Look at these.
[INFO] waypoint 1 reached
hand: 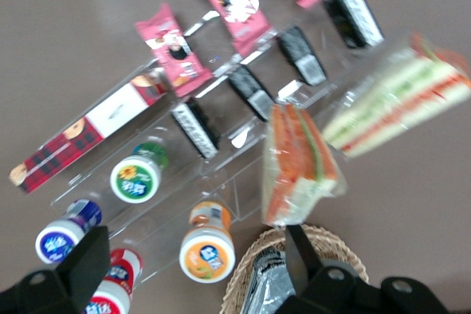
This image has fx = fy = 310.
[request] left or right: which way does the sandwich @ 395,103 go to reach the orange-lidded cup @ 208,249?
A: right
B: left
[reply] B
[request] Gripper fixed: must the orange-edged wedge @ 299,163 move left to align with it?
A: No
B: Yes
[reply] B
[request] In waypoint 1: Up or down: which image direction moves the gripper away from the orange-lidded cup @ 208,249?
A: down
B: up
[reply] B
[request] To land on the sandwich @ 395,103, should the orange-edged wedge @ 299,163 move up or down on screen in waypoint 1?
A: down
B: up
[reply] B
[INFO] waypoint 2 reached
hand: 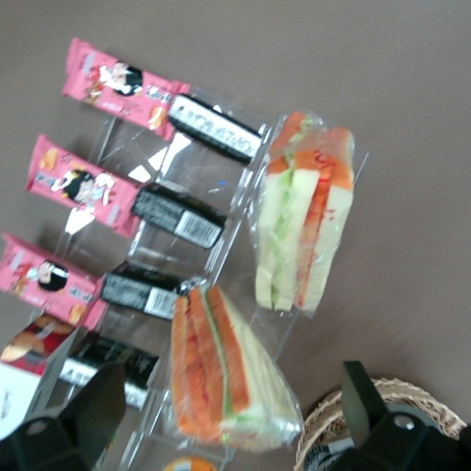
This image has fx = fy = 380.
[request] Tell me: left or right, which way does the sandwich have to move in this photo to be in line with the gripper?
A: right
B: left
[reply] B
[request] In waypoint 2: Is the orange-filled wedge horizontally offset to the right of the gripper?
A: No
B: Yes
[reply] A
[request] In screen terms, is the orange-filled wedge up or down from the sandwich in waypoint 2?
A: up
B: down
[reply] B
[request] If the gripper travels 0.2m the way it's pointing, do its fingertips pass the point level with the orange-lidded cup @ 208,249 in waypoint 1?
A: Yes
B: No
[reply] A
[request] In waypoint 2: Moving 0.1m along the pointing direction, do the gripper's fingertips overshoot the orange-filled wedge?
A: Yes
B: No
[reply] A
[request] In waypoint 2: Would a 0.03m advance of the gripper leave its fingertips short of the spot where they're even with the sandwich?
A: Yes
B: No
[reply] A
